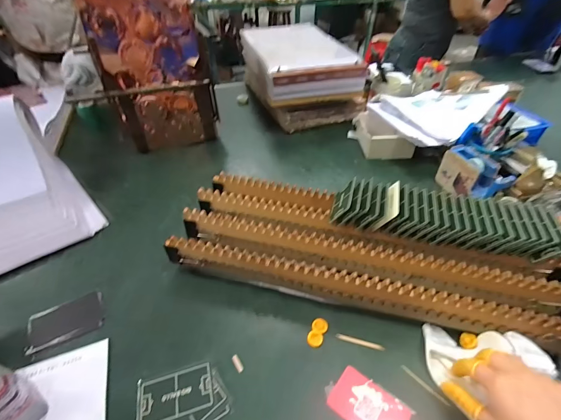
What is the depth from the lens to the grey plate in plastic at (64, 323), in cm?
41.8
